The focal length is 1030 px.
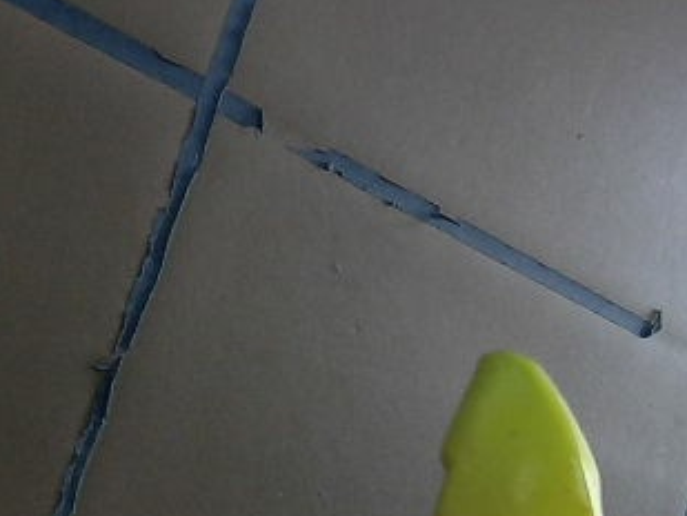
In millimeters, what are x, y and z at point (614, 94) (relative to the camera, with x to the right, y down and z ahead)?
(145, -87, 549)

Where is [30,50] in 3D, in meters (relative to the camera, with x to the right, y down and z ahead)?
(-0.104, -0.069, 0.365)

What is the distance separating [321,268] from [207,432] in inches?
3.29

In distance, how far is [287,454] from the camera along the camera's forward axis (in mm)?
434

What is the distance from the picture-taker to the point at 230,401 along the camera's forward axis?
16.40 inches

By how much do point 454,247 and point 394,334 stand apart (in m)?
0.05

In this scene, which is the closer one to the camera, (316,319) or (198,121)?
(198,121)

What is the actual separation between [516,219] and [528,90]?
0.06 m

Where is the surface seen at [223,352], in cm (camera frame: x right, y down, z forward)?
(-4.7, 3.8, 41.4)

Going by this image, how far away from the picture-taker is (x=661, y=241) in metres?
0.58

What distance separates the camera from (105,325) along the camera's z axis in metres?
0.38

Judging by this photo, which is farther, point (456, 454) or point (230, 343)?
point (230, 343)

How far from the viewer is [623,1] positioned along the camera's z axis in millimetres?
548

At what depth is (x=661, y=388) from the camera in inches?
23.21

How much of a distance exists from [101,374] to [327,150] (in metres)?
0.13

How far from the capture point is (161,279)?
1.301ft

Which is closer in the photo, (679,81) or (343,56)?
(343,56)

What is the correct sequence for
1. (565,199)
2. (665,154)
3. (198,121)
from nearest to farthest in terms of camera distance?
(198,121) < (565,199) < (665,154)

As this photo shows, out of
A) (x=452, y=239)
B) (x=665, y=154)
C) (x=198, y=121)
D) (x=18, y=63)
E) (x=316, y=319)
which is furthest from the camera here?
(x=665, y=154)

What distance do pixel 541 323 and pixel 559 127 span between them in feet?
0.33

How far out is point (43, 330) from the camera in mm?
371

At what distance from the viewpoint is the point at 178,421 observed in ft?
1.32
